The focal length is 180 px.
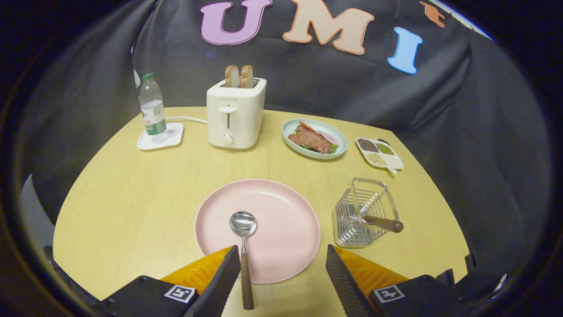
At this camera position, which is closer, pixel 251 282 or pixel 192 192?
pixel 251 282

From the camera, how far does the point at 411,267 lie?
0.229 m

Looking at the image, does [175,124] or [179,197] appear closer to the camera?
[179,197]

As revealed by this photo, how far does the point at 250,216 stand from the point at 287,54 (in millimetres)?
692

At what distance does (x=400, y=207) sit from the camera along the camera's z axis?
0.381 meters

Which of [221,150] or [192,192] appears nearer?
[192,192]

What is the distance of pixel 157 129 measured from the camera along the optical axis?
39.6 centimetres

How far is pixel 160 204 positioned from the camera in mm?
283

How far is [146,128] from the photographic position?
385 millimetres

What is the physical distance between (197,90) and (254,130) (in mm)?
503

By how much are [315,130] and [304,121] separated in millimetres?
55

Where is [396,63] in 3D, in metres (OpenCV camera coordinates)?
(0.513, -0.531, 0.600)

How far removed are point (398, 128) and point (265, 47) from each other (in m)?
0.778

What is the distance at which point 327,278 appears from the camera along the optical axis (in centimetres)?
22.1

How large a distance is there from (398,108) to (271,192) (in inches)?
32.26

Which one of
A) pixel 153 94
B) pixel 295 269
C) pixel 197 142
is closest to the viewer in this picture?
pixel 295 269

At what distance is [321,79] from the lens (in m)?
0.707

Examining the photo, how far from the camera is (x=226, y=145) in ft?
1.425

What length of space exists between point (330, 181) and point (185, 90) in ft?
2.485

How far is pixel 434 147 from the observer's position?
78.5 centimetres

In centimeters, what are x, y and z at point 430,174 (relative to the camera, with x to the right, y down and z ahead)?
(88.0, 7.8, 81.0)

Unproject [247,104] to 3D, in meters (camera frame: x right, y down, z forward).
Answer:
(-0.073, -0.132, 0.368)

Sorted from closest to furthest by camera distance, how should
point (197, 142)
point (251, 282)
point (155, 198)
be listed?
point (251, 282) → point (155, 198) → point (197, 142)
